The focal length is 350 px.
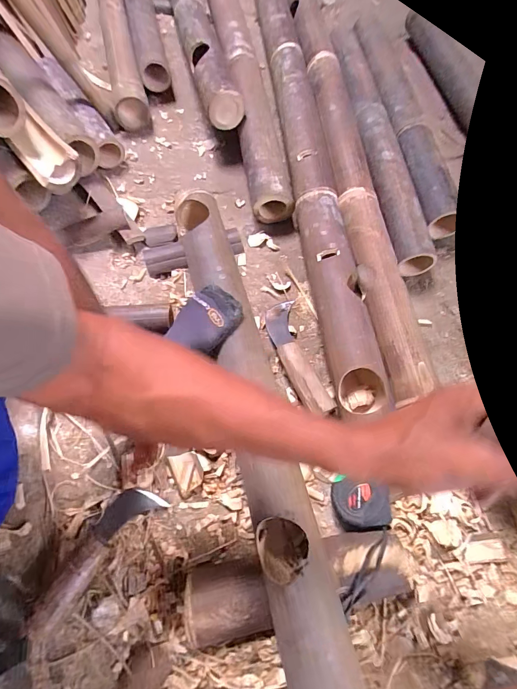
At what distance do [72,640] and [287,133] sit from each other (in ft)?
2.905

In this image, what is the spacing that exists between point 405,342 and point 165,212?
0.536 metres

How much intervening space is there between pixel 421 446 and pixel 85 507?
497mm

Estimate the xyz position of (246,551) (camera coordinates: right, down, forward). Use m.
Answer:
(-0.017, 0.286, 0.488)

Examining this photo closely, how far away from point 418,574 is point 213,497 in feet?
0.972

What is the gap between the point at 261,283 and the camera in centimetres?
65.4

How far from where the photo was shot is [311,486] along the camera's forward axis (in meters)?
0.522

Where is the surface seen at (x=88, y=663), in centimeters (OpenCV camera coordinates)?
(-21.1, 39.6, 44.0)

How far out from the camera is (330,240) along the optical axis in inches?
23.08

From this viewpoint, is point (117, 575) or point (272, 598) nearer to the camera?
point (272, 598)

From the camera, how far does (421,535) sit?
48.5 cm

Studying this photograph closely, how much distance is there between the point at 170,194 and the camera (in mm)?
753

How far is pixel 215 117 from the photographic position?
721mm

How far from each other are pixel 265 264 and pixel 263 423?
17.81 inches

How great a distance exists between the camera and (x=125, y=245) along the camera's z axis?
2.272 feet

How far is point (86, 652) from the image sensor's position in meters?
0.443

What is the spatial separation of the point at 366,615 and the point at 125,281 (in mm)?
647

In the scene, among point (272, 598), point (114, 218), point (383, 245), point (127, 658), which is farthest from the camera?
point (114, 218)

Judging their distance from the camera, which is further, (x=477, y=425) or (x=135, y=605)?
(x=135, y=605)

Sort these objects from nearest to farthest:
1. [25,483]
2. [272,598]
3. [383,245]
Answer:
[272,598] → [25,483] → [383,245]

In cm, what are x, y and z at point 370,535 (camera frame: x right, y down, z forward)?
(14.8, 25.2, 46.7)

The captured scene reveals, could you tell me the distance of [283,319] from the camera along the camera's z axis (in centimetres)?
61.0

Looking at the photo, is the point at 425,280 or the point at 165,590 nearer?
the point at 165,590
